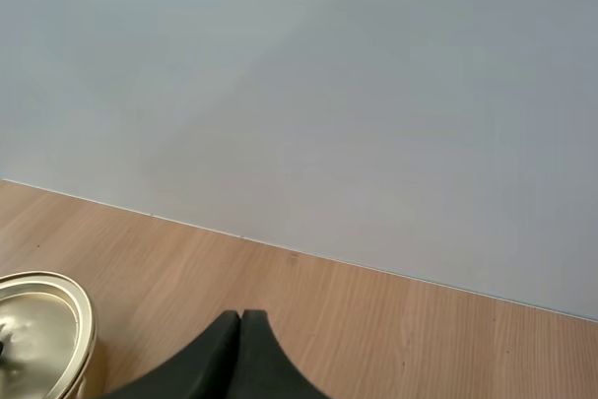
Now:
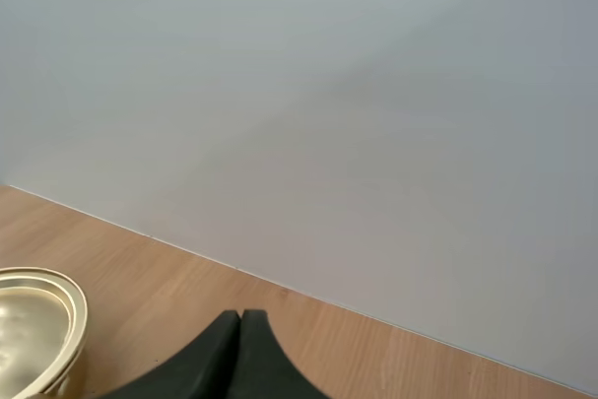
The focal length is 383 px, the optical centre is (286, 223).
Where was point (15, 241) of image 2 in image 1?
[18, 239]
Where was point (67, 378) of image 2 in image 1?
[84, 380]
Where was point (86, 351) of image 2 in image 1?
[102, 345]
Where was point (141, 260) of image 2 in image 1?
[145, 241]
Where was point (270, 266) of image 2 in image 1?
[275, 231]
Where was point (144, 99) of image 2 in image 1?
[108, 73]
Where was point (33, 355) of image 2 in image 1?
[46, 362]
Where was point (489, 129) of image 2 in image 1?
[499, 57]
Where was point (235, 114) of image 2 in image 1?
[208, 77]
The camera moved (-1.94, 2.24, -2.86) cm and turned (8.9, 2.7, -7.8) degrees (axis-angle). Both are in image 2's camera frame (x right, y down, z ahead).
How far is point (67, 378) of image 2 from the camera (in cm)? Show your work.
Match in image 1: (84, 380)
Lens distortion: small
Corrected for the turn = (84, 380) rotated by (-8.9, -2.7, 7.8) degrees = (18, 426)
Disparity in x = 18 - 67 = -49 px
Pixels from centre = 18 - 286 = -268 px
Depth = (focal length · move right - pixels from centre · move ahead) / disparity = (383 · (-1.94) - (-268) · (-2.86)) / (-49) = (-743.02 - 766.48) / (-49) = -1509.5 / (-49) = 30.8 cm
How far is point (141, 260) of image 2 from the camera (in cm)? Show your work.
Match in image 1: (145, 241)
Lens distortion: small
Corrected for the turn = (145, 241) rotated by (-8.9, -2.7, 7.8) degrees = (116, 281)
Disparity in x = 116 - 141 = -25 px
Pixels from centre = 116 - 286 = -170 px
Depth = (focal length · move right - pixels from centre · move ahead) / disparity = (383 · (-1.94) - (-170) · (-2.86)) / (-25) = (-743.02 - 486.2) / (-25) = -1229.22 / (-25) = 49.2 cm
